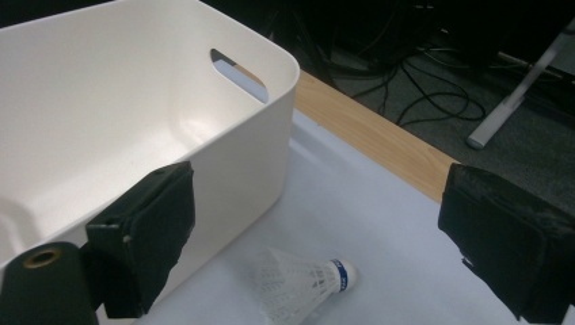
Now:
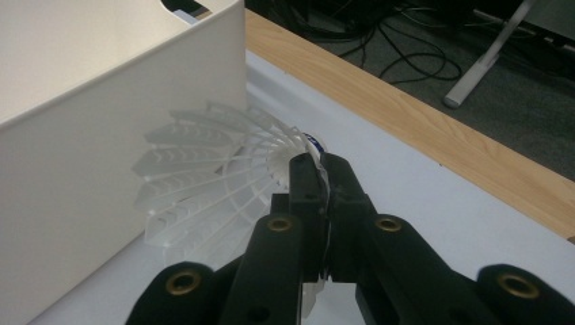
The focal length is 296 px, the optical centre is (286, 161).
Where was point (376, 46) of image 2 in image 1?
[398, 84]
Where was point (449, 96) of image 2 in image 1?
[472, 137]
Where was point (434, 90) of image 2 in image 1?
[457, 129]
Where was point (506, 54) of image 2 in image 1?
[532, 97]
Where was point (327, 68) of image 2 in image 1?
[357, 119]
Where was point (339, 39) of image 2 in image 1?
[362, 77]
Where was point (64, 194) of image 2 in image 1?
hidden
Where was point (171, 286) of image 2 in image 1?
on the gripper
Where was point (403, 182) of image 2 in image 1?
[433, 241]
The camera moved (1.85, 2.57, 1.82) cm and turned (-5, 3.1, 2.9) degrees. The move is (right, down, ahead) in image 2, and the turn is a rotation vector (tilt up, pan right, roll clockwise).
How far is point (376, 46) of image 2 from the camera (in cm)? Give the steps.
Same point in image 1: (398, 84)
Lens distortion: small
Without the rotation = (398, 84) rotated by (5, -3.1, -2.9) degrees = (378, 52)
Shift in y = 52 − 46 = 6 px, too small to triangulate
Depth ≈ 144.3 cm
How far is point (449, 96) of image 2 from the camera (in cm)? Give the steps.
Same point in image 1: (472, 137)
Lens distortion: small
Without the rotation = (472, 137) rotated by (5, -3.1, -2.9) degrees = (450, 103)
Shift in y = 103 − 96 = 7 px, too small to triangulate
Depth ≈ 120.7 cm
